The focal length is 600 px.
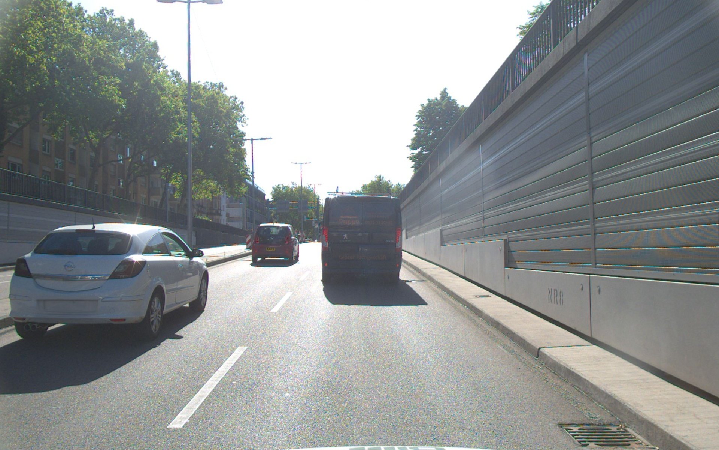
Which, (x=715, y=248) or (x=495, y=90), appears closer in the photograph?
(x=715, y=248)

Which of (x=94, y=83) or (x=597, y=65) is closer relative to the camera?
(x=597, y=65)

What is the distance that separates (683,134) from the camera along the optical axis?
5252 mm

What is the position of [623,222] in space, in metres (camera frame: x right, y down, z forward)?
(2.75, 0.01, 6.42)

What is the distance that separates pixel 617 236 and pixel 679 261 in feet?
4.11

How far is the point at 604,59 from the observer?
6818 mm

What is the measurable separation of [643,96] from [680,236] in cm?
143

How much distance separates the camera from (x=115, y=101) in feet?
129

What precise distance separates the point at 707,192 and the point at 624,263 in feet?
5.41

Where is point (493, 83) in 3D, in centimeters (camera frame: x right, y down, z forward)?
(278, -285, 1318)

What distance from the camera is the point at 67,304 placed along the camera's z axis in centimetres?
646

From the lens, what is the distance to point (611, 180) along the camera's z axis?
6.70 metres

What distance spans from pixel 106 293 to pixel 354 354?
2865 millimetres

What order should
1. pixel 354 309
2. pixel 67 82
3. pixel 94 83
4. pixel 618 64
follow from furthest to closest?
pixel 94 83
pixel 67 82
pixel 354 309
pixel 618 64

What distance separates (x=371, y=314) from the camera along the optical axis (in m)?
10.2

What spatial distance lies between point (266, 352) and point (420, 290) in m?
7.36

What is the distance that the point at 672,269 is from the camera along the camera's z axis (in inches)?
215

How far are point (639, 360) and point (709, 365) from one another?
137 cm

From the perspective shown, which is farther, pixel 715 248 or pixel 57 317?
pixel 57 317

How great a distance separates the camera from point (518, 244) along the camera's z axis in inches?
413

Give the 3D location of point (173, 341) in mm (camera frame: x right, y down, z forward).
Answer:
(-2496, 1483, 7883)

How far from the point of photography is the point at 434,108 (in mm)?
66826

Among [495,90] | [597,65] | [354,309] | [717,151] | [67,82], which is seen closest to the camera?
[717,151]
